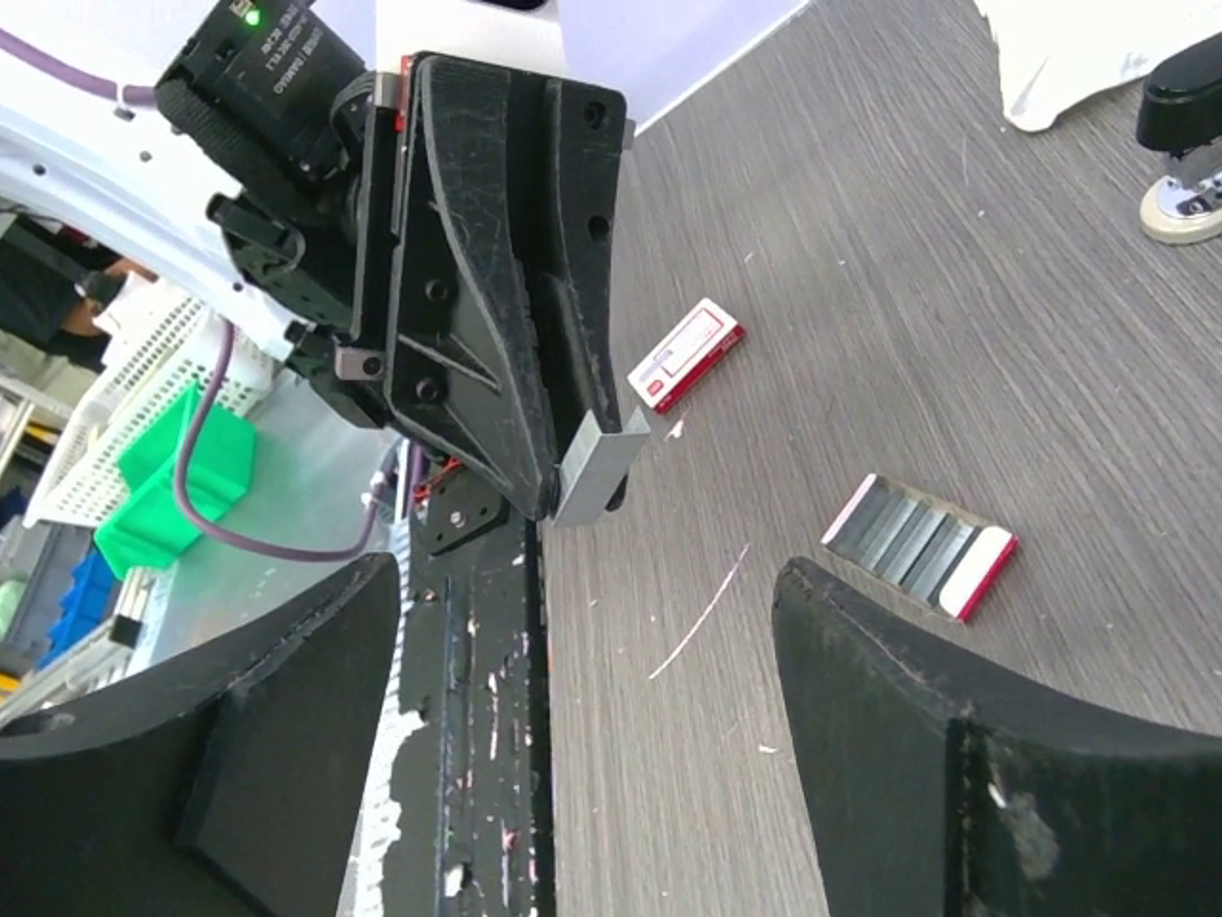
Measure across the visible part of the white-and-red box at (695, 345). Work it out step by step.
Physical span ≈ 6.7 cm
Edges: (643, 398), (727, 314)
Span in the image = sqrt((727 - 643)^2 + (398 - 314)^2) = 119 px
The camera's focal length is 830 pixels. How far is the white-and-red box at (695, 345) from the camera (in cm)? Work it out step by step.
Depth = focal length * physical span / span in the image = 830 * 6.7 / 119 = 46.7 cm
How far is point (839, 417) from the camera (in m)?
0.400
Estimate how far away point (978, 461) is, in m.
0.341
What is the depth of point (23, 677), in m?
3.255
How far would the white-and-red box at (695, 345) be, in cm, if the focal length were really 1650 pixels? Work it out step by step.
Depth = focal length * physical span / span in the image = 1650 * 6.7 / 119 = 92.9 cm
